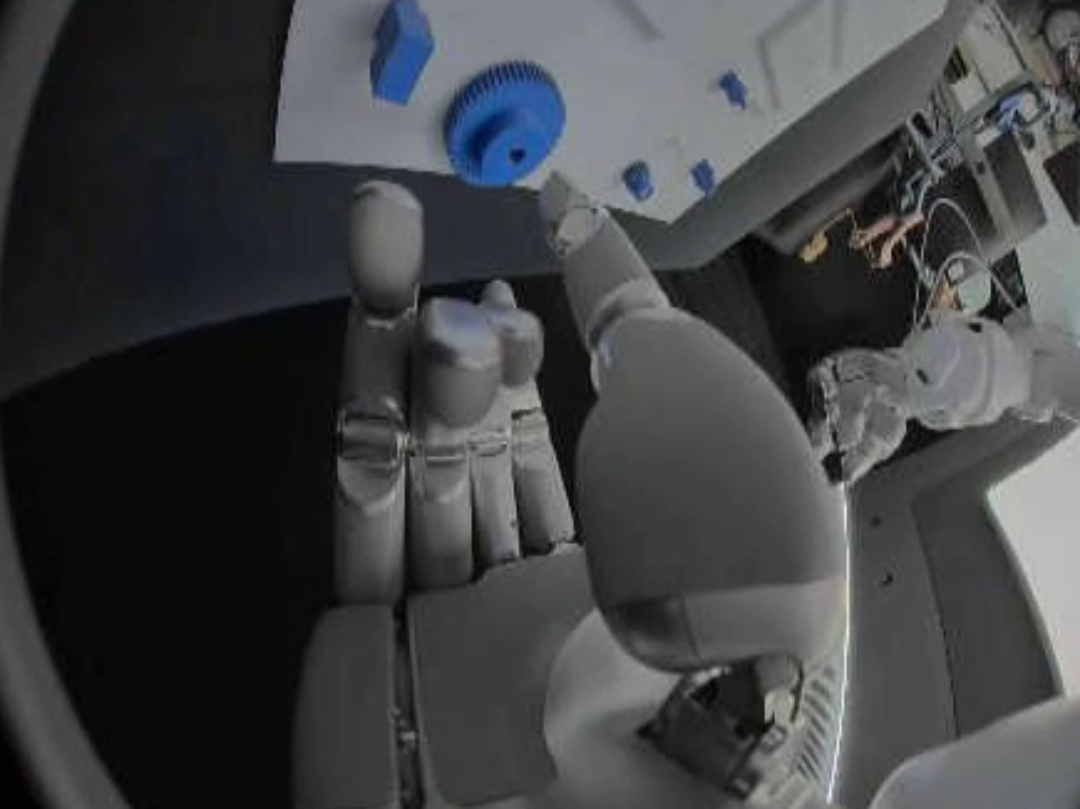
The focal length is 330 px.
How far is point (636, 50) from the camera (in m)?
0.140
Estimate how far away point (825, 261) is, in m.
2.182
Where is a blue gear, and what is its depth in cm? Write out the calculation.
Location: (505, 122)
Edge pixels: (457, 171), (552, 77)
Span in pixels = sqrt((552 - 457)^2 + (171 - 77)^2) = 134 px
True span: about 5.7 cm
Depth = focal length * true span / span in pixels = 330 * 5.7 / 134 = 14.0 cm
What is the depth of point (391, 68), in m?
0.076
